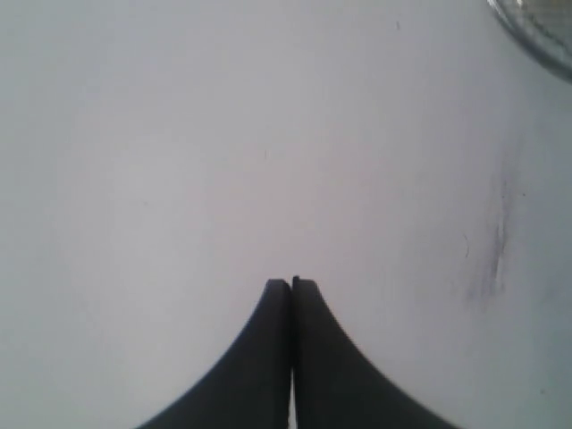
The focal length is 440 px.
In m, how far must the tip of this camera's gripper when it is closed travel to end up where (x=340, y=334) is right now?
0.033

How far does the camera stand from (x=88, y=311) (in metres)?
0.301

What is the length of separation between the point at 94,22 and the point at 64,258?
165 millimetres

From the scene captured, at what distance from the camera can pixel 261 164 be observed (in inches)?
11.92

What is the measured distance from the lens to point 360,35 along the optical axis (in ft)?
0.996

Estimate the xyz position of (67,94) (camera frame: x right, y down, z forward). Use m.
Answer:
(-0.151, -0.070, 0.310)

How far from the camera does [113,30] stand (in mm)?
310

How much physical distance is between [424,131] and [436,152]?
16 millimetres

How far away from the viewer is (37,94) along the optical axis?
0.311 m

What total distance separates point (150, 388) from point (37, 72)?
0.231 metres

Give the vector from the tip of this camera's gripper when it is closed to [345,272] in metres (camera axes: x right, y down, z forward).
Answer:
(0.039, 0.020, 0.177)

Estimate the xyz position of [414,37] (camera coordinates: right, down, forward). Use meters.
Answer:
(0.089, -0.107, 0.302)

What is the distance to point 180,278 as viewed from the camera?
300 mm

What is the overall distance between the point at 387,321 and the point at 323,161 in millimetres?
115

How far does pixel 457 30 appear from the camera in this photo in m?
0.301

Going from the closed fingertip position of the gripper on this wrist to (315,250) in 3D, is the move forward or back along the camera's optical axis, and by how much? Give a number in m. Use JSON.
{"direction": "forward", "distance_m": 0.178}

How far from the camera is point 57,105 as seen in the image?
0.310 metres

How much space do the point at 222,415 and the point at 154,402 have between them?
26.9 centimetres

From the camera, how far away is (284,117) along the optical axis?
30.4cm

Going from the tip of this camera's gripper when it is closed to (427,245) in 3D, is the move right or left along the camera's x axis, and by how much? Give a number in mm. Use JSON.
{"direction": "right", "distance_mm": 94}

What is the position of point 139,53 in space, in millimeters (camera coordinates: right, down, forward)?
(-101, -99, 309)
